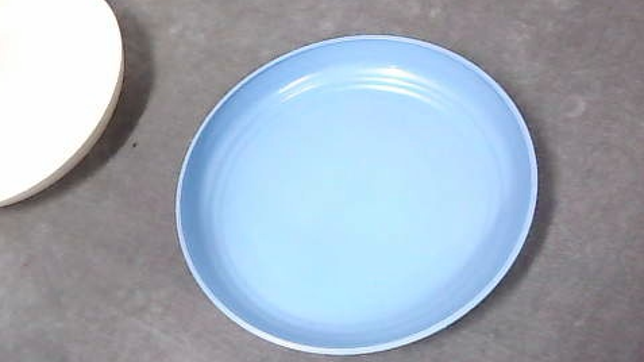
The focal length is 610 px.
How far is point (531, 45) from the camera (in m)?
0.374
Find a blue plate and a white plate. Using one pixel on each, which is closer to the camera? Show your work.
Blue plate: pixel (358, 191), depth: about 36.1 cm
White plate: pixel (3, 96), depth: about 46.4 cm
Depths: 36.1 < 46.4
Closer to the camera: blue plate
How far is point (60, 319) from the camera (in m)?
0.388
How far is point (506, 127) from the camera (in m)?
0.335
